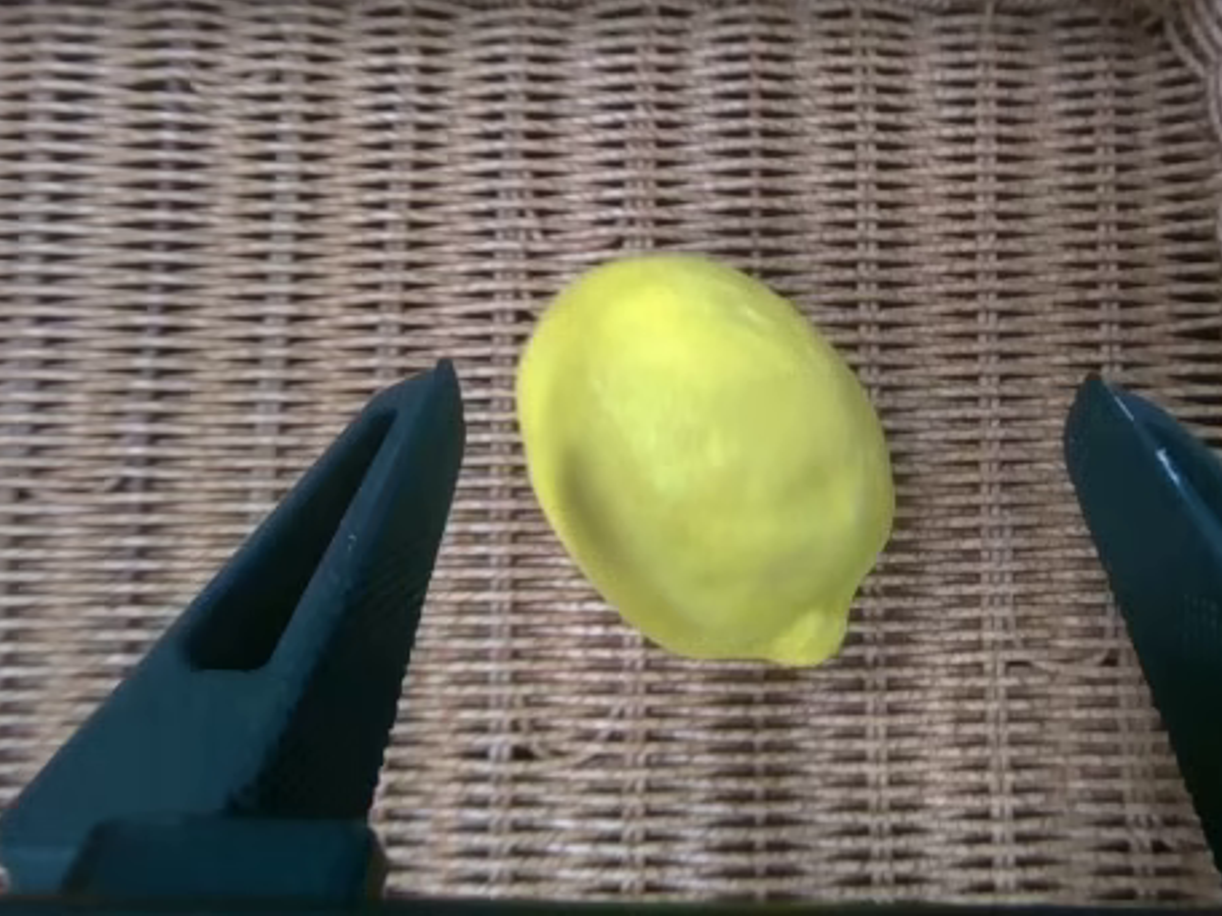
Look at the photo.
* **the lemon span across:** 83 mm
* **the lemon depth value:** 143 mm
